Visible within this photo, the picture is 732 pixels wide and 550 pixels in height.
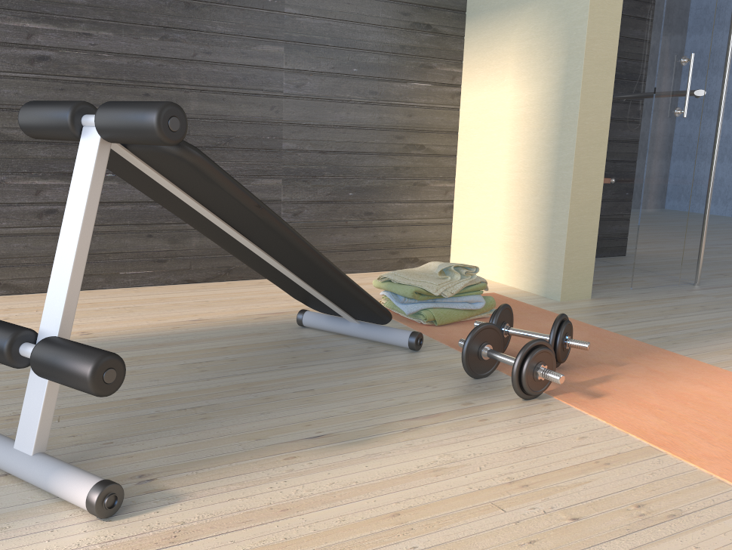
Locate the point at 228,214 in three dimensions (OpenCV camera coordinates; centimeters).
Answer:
(-34, -15, 163)

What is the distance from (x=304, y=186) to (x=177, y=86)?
2.48ft

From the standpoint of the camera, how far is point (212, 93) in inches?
120

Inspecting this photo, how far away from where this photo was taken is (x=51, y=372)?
123 cm

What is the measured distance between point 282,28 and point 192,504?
8.03 feet

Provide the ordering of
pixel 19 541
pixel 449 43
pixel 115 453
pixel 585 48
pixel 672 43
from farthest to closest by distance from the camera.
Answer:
1. pixel 449 43
2. pixel 672 43
3. pixel 585 48
4. pixel 115 453
5. pixel 19 541

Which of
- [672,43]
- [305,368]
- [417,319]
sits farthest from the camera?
[672,43]

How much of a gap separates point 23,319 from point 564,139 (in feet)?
7.73

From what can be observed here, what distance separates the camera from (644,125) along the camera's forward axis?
12.7 ft

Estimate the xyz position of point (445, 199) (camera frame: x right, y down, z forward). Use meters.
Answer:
(0.45, -0.42, 3.76)

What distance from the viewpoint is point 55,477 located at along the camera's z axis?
4.09 feet

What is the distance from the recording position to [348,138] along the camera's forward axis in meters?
3.40

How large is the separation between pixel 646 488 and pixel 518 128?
221 cm

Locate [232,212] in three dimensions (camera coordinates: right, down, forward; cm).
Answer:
(-32, -15, 161)

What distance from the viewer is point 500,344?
206cm

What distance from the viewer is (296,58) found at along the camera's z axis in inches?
126

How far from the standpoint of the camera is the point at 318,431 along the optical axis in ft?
5.31

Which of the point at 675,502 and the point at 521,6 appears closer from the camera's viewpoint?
the point at 675,502

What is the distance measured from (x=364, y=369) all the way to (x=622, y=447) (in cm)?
78

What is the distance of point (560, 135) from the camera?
3042 millimetres

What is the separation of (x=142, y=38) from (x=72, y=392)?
1.71 meters

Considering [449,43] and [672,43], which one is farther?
[449,43]

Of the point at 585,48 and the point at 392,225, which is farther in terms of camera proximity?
the point at 392,225
